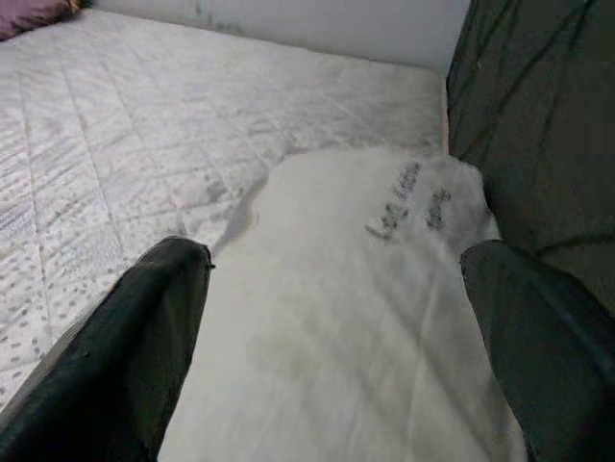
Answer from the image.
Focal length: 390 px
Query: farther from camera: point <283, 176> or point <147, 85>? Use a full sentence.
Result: Of point <283, 176> and point <147, 85>, the more remote from the camera is point <147, 85>.
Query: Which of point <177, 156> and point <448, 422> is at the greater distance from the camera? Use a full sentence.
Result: Between point <177, 156> and point <448, 422>, the object deeper in the scene is point <177, 156>.
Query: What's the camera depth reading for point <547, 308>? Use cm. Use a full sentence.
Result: Along the camera's viewing axis, point <547, 308> is 7.1 cm out.
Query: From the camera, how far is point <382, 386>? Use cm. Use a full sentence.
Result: The distance between the camera and point <382, 386> comes out to 25.0 cm.
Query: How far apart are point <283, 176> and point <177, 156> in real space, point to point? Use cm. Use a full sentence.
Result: The real-world distance between point <283, 176> and point <177, 156> is approximately 36.9 cm.
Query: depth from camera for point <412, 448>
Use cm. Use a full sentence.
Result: Looking through the camera, point <412, 448> is about 22.7 cm away.
